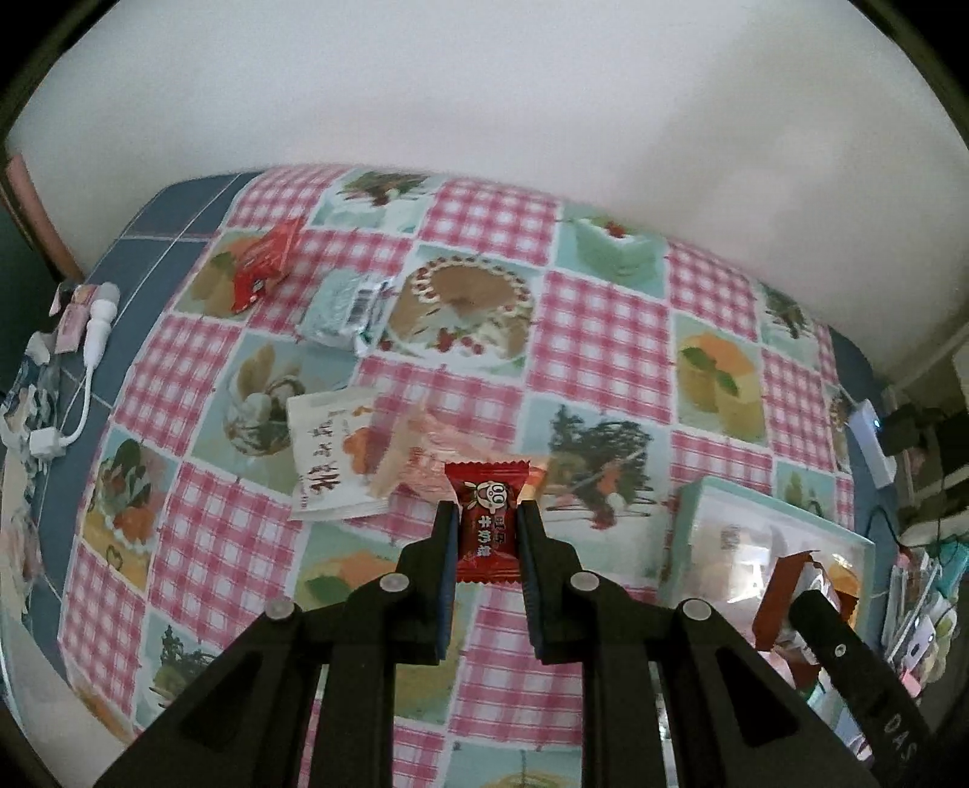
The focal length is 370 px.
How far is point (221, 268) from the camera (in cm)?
29.1
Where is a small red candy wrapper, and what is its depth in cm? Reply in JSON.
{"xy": [486, 488], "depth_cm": 11.4}
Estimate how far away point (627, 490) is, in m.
0.243
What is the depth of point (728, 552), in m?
0.183
